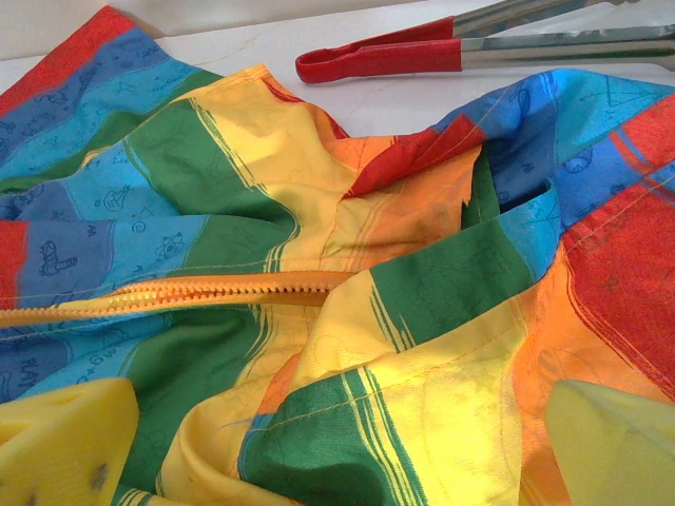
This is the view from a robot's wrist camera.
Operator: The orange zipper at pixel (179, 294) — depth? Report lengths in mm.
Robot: 188
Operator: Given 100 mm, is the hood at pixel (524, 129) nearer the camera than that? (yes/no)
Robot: no
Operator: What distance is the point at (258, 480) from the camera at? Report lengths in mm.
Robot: 136
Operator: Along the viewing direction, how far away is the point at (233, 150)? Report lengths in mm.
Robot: 244
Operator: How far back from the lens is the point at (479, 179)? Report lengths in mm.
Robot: 205
